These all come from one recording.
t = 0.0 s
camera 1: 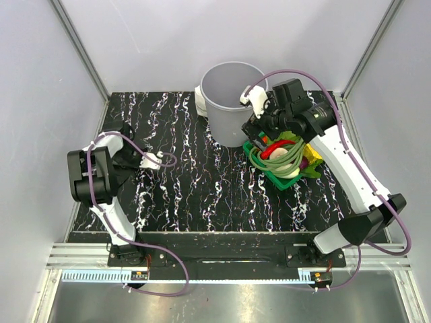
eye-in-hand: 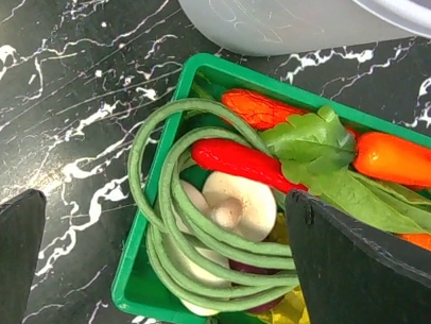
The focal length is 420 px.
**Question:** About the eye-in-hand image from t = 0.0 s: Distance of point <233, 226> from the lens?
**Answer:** 15.1 in

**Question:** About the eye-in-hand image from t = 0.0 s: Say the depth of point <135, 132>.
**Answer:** 16.6 in

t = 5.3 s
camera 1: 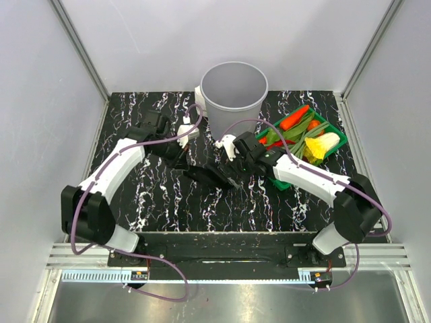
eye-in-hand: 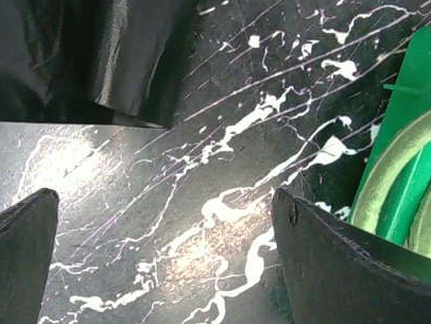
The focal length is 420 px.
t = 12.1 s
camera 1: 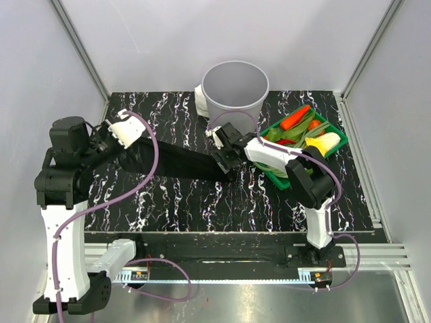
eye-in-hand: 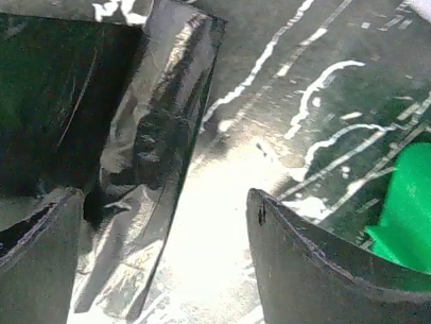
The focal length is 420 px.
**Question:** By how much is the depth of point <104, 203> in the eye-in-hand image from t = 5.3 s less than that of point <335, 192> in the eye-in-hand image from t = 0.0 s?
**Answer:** 6.9 in

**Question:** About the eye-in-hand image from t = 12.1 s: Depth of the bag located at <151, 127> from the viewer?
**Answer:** 5.7 in

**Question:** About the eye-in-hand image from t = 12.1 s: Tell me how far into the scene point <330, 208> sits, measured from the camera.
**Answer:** 7.5 in

